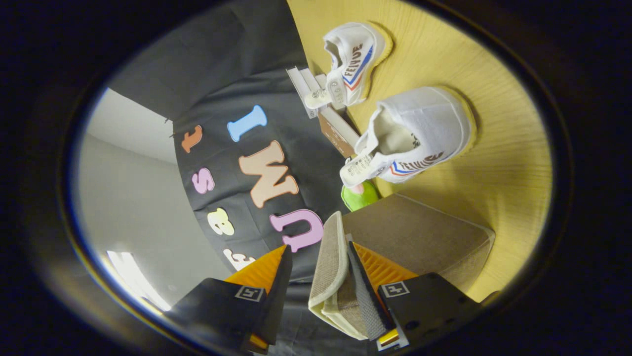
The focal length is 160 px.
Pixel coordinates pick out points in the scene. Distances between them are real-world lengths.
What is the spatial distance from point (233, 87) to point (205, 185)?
88.5cm

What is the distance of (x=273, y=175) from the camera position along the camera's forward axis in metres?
0.976

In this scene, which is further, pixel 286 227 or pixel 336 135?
pixel 286 227

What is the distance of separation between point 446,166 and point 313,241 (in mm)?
982

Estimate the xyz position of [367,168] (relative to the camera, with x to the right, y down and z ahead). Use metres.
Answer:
(0.071, -0.027, 0.232)

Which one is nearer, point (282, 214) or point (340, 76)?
point (340, 76)

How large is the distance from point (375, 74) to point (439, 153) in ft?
0.654

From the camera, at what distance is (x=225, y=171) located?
99.3 cm

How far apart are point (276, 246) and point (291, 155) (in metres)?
0.714

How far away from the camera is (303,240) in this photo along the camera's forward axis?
100.6 centimetres

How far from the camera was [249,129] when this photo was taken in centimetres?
94.7

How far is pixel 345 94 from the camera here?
234 mm

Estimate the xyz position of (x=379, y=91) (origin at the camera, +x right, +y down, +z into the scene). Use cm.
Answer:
(9.9, -17.6, 21.1)

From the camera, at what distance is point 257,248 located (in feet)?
3.399

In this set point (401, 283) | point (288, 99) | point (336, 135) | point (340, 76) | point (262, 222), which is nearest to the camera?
point (401, 283)

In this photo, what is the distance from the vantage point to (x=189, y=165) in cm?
101.5

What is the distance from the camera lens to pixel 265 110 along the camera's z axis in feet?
2.994

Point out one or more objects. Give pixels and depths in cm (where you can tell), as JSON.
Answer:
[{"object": "cartons", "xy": [328, 116], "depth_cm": 43.9}, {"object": "storage box", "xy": [419, 237]}]
